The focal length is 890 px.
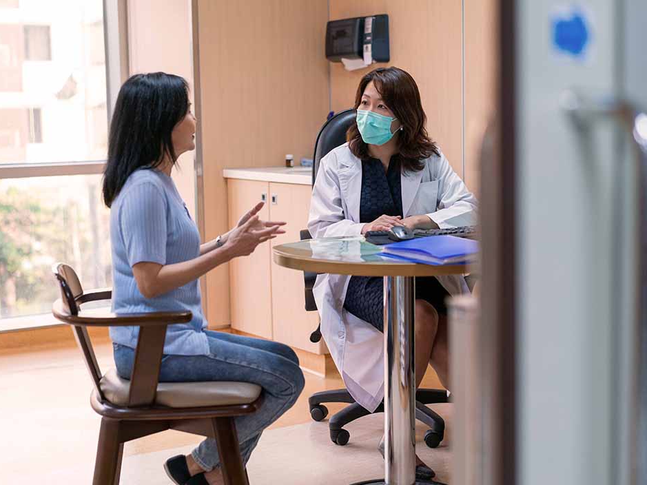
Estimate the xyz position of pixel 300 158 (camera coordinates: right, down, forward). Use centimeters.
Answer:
(-12, -44, 467)

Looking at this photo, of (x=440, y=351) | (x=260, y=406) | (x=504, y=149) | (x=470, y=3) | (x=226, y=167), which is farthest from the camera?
(x=226, y=167)

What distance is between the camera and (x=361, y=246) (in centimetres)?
219

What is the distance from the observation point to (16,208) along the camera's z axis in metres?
4.46

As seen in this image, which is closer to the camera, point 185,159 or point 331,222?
point 331,222

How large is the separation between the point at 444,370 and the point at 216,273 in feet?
6.15

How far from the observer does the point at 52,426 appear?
10.7 ft

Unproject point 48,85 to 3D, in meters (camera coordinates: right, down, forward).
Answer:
(-1.40, -0.80, 4.56)

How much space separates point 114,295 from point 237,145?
236 centimetres

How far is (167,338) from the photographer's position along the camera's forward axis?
82.3 inches

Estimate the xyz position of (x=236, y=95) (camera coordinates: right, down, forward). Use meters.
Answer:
(-0.43, -0.73, 4.41)

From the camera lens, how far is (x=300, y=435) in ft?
10.2

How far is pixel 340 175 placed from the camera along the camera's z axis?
2.83 metres

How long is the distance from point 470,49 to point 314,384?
1535mm

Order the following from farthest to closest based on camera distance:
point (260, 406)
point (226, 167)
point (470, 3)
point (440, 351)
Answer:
point (226, 167), point (470, 3), point (440, 351), point (260, 406)

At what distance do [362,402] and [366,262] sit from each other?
3.15 feet

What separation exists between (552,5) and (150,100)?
176 cm

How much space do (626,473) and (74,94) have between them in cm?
444

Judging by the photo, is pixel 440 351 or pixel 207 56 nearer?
pixel 440 351

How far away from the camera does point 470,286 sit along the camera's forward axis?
9.70 ft

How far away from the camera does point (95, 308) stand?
4687 millimetres

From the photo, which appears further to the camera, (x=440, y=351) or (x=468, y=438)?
(x=440, y=351)

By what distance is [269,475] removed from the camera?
2.74 meters
